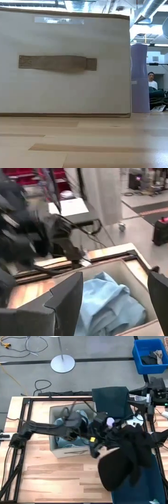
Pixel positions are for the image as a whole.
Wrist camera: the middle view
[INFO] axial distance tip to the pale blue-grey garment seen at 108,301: 264 mm
